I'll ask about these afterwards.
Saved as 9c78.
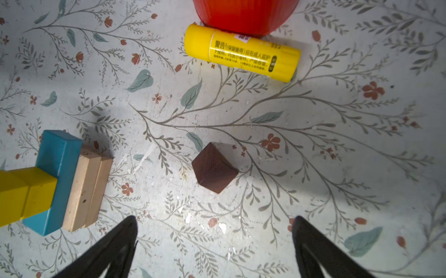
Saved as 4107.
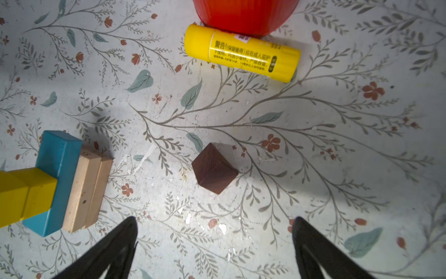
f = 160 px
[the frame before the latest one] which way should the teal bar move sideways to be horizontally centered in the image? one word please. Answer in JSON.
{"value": "right"}
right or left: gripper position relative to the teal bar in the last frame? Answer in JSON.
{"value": "right"}
